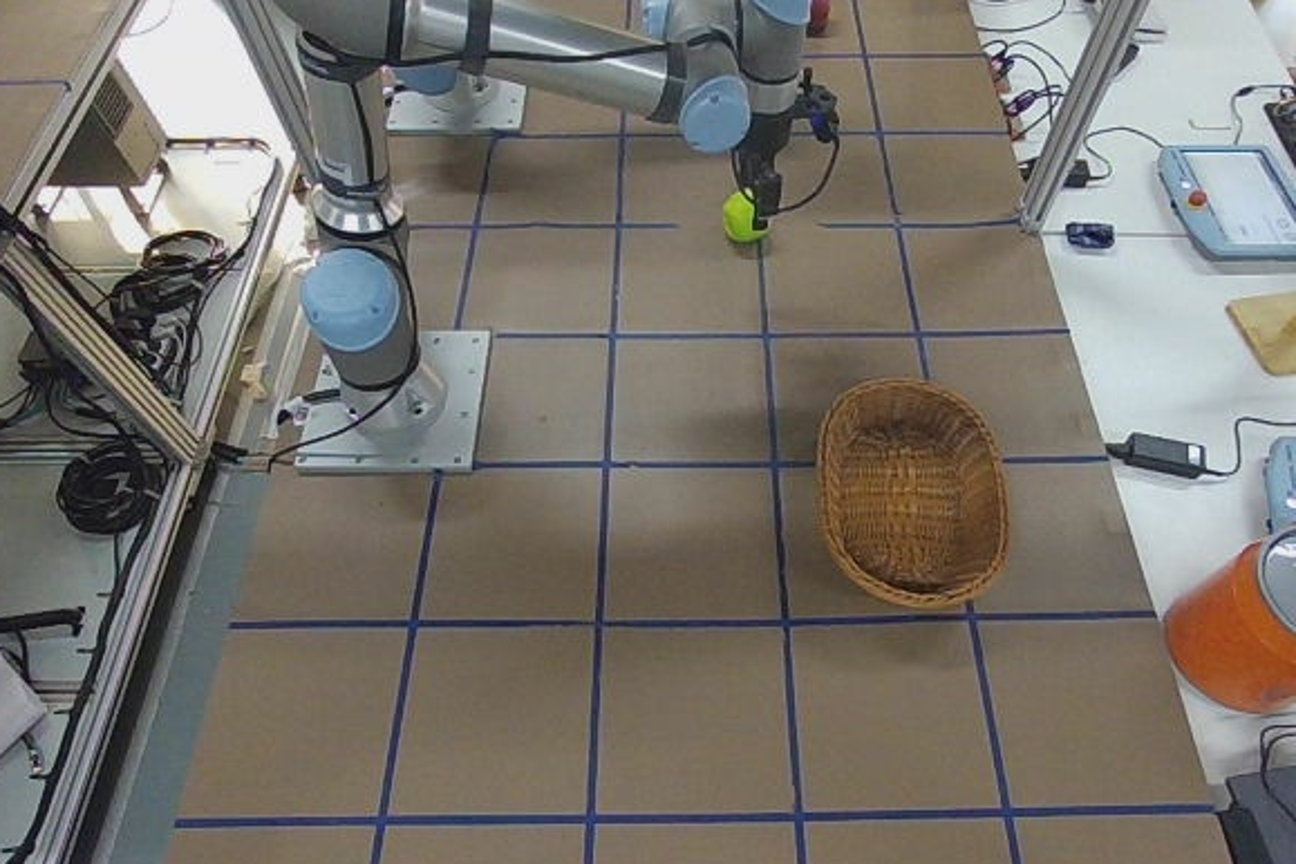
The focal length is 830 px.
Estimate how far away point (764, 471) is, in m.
1.18
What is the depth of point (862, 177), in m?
1.49
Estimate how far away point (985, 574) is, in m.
1.02
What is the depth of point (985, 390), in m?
1.24
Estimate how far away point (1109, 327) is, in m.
1.40
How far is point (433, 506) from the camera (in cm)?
115.2
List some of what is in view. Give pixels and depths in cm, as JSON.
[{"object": "orange bucket with lid", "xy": [1281, 618], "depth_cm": 92.0}, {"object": "wicker basket", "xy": [914, 484], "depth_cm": 114.1}, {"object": "black power adapter", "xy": [1138, 451], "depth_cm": 125.7}, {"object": "small blue device", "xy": [1086, 236], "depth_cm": 149.1}, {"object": "coiled black cables", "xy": [104, 489], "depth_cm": 198.4}, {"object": "aluminium frame post", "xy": [1102, 52], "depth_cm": 113.4}]
